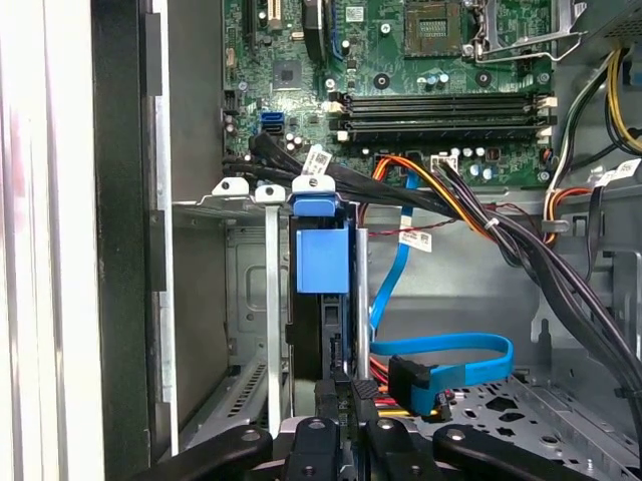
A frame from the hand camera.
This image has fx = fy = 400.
<question>what depth is the disk at (323, 262) at</question>
<answer>6.4 inches.</answer>
<question>Compare the surface at (283, 52) with the surface at (597, 260): which one is closer to the camera?</question>
<answer>That's the surface at (597, 260).</answer>
<question>Compute the norm of the vector from the disk at (323, 262) to the surface at (283, 52).</question>
<answer>The distance is about 8.2 inches.</answer>
<question>Is the surface at (579, 78) set back farther from the camera than the surface at (287, 169)?</question>
<answer>Yep</answer>
<question>From the viewpoint of this shot, is the surface at (35, 270) under 6.5 inches away?</question>
<answer>Nope</answer>
<question>I need to know: is the surface at (282, 121) over 27 inches from the camera?</question>
<answer>Nope</answer>
<question>Give the depth of the surface at (31, 173) relative to the camera.</question>
<answer>Looks like 13.1 inches.</answer>
